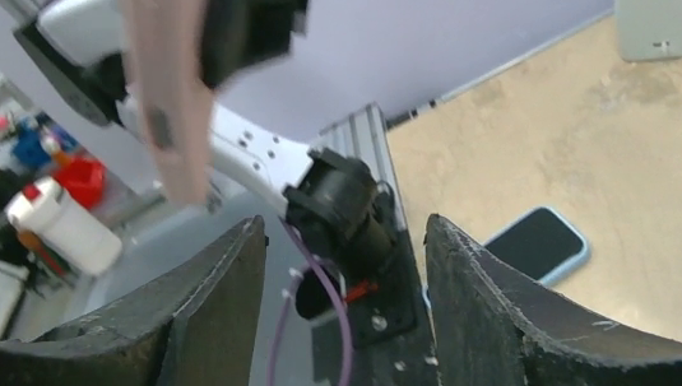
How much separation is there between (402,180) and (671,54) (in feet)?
1.082

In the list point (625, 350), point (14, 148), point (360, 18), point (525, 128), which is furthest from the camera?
point (14, 148)

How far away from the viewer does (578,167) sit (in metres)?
0.558

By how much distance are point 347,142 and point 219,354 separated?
0.714m

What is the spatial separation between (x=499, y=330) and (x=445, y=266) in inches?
1.62

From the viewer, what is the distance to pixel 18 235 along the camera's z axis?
85.0 cm

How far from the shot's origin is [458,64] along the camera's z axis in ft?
2.564

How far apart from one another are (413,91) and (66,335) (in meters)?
0.769

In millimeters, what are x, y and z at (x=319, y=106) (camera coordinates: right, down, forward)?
(-32, -130, 820)

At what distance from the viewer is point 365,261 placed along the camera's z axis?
56.9cm

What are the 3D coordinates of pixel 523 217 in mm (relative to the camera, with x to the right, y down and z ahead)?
(178, 23, 541)

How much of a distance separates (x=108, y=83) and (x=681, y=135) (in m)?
0.543

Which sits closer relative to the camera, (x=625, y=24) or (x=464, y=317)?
(x=464, y=317)

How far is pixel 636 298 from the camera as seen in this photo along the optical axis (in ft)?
1.451

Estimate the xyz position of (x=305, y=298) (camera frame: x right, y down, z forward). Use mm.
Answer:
(-40, 117, 628)

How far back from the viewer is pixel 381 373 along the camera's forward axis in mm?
520

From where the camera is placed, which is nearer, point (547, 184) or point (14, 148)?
point (547, 184)

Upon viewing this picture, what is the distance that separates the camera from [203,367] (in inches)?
3.58

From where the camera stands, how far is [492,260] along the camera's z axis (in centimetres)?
11.0

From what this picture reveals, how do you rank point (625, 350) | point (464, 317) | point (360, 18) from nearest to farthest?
point (625, 350) < point (464, 317) < point (360, 18)

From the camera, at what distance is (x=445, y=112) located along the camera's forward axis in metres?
0.737

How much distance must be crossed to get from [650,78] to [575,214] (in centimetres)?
19.1

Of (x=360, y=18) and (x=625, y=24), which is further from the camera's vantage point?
(x=360, y=18)
